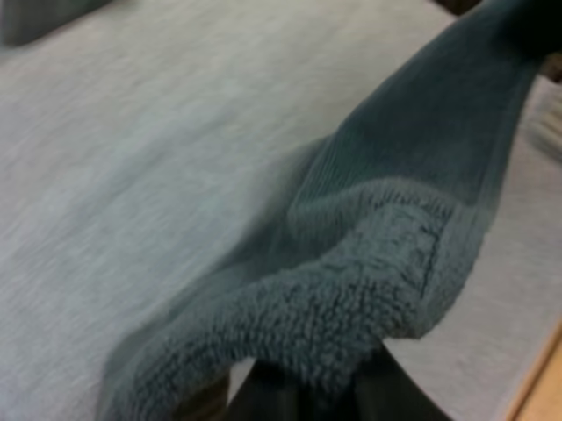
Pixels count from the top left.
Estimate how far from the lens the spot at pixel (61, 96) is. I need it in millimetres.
397
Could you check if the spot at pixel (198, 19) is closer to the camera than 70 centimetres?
yes
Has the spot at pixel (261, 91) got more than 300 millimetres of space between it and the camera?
yes
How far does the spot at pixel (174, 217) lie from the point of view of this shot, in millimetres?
386
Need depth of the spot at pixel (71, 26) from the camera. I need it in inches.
16.4
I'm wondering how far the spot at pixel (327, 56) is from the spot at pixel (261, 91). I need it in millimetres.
69
